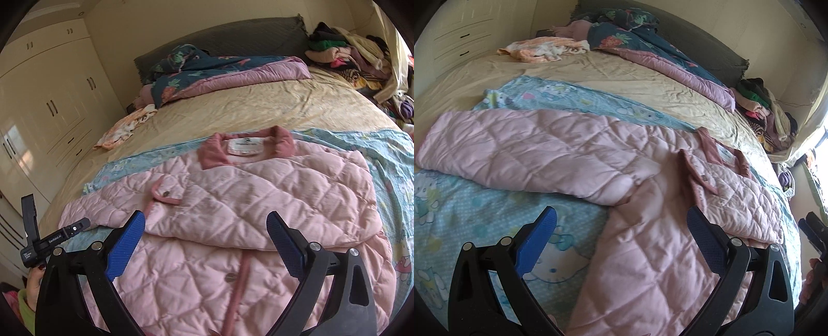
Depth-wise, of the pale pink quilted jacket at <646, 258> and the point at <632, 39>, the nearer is the pale pink quilted jacket at <646, 258>.
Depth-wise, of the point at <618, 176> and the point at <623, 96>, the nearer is the point at <618, 176>.
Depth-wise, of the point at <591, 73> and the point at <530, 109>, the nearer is the point at <530, 109>.
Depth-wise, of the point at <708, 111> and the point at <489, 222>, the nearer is the point at <489, 222>.
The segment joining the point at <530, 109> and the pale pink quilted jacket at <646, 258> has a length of 0.321 m.
